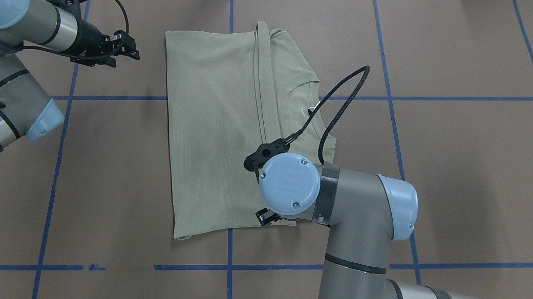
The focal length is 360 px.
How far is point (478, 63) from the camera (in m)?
0.94
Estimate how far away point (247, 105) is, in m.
0.89
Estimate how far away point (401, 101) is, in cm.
89.9
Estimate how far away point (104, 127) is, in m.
0.86
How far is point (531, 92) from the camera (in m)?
0.91
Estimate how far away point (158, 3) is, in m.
1.00
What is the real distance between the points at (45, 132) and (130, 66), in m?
0.35
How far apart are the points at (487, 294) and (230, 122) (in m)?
0.66
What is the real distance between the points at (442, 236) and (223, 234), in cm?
48.2
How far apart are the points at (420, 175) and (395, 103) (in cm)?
18.8
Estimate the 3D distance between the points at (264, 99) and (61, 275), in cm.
59.8
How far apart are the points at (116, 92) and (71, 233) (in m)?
0.35
